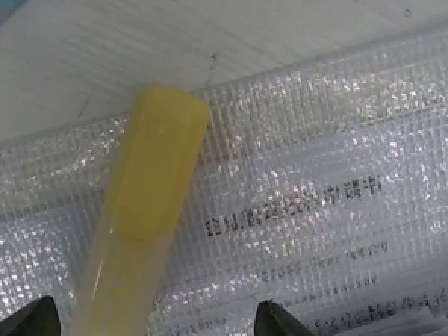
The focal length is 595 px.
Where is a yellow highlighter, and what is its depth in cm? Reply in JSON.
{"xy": [135, 239], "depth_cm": 18.3}
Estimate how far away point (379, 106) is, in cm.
18.9
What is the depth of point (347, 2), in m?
0.181
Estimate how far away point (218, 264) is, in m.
0.201
